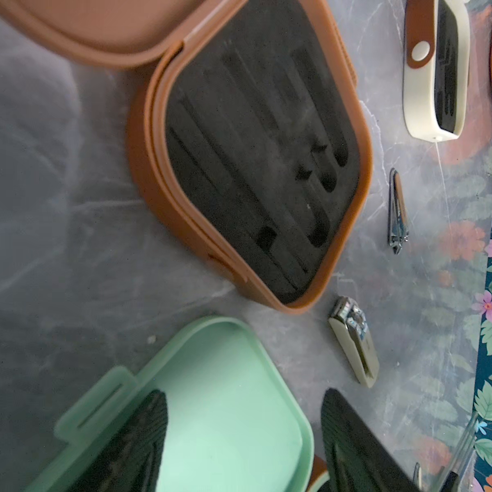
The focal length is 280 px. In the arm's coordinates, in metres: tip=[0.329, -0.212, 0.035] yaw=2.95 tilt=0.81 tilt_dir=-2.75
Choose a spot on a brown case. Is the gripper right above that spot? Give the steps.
Brown case: pixel (165, 36)
Going straight down, the gripper lands at: (215, 378)
Offset right in the image ≈ -0.028 m
Offset up in the image ≈ 0.104 m
Image right, in the arm's axes = (cos(yaw), sin(yaw)) = (cos(2.95), sin(2.95)) = (-0.982, 0.190)
Image up, in the arm's axes = (-sin(yaw), cos(yaw)) = (-0.190, -0.982)
Move = offset right × image right + offset up × image up = -0.028 × (-0.982, 0.190) + 0.104 × (-0.190, -0.982) = (0.008, -0.107) m
Goal = tip + move = (0.329, -0.212) + (0.008, -0.107) = (0.337, -0.319) m
Distance to move = √(0.008² + (-0.107)²) = 0.107 m
Lined up (within 0.02 m)? 0.107 ≥ 0.02, so no
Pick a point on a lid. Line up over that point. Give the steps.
Lid: pixel (107, 33)
Going straight down, the gripper lands at: (215, 378)
Offset right in the image ≈ -0.042 m
Offset up in the image ≈ 0.099 m
Image right, in the arm's axes = (cos(yaw), sin(yaw)) = (cos(2.95), sin(2.95)) = (-0.982, 0.190)
Image up, in the arm's axes = (-sin(yaw), cos(yaw)) = (-0.190, -0.982)
Move = offset right × image right + offset up × image up = -0.042 × (-0.982, 0.190) + 0.099 × (-0.190, -0.982) = (0.022, -0.105) m
Goal = tip + move = (0.329, -0.212) + (0.022, -0.105) = (0.351, -0.317) m
Distance to move = √(0.022² + (-0.105)²) = 0.107 m
Already lined up (within 0.02 m)? 0.107 ≥ 0.02, so no
